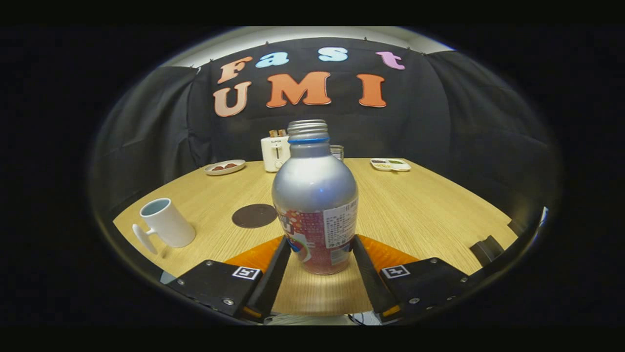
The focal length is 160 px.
(1) Report the depth value at the divided snack tray seen at (391, 164).
(A) 64.5 cm (B) 166.5 cm (C) 103.6 cm
Solution: (A)
(2) Which sits further from the lens, the wooden table seen at (420, 205) or the white toaster seen at (275, 153)?
(A) the white toaster (B) the wooden table
Solution: (A)
(3) How far does the camera sit from the point at (259, 179)?
(A) 149.3 cm (B) 90.0 cm (C) 247.7 cm (D) 54.3 cm
Solution: (D)
(4) From the white toaster seen at (275, 153), how far is the wooden table seen at (420, 205)?
(A) 55.5 cm (B) 115.9 cm
Solution: (A)
(5) what's the gap in depth from the point at (263, 283) to the point at (296, 106)
(A) 71.6 cm (B) 142.9 cm (C) 35.9 cm (D) 285.1 cm
Solution: (A)
